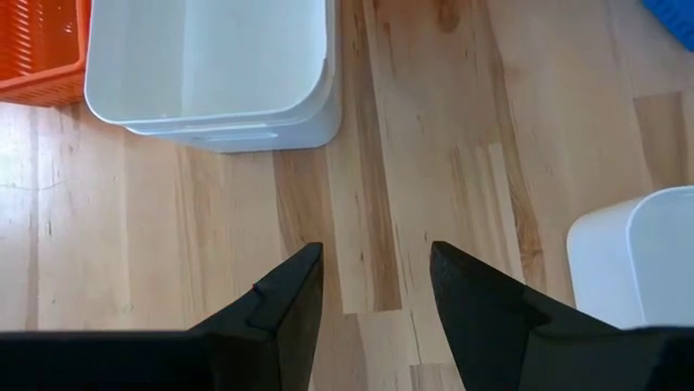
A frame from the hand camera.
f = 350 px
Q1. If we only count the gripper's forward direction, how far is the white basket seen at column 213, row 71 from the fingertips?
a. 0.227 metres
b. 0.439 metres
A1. a

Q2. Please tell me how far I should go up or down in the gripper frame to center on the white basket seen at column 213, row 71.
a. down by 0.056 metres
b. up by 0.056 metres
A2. b

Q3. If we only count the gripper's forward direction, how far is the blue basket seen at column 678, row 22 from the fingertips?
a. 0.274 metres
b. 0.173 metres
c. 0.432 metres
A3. b

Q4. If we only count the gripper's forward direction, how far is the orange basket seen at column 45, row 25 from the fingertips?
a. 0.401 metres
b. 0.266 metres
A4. b

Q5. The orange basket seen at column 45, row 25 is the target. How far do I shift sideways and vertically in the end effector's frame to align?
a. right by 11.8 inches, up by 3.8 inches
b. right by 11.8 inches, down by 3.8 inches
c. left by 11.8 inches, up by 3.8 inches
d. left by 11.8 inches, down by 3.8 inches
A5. c

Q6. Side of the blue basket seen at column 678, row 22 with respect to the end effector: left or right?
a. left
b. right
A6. b

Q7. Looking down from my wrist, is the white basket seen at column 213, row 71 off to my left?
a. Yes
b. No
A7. a

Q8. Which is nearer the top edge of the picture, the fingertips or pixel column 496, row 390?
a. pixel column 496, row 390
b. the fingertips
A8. b

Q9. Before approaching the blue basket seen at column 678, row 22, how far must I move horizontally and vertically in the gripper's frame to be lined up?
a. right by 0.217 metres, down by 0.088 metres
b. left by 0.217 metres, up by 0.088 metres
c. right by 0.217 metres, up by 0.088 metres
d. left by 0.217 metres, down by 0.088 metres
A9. c

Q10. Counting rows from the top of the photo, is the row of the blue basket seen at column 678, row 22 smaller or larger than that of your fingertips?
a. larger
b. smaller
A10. b

